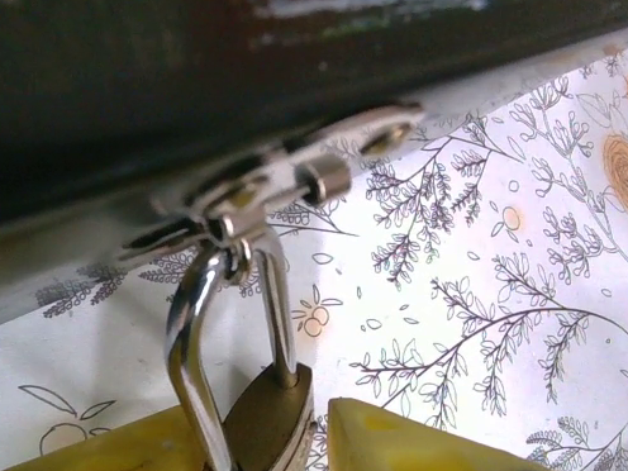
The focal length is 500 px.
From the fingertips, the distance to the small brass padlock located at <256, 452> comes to 0.4in.
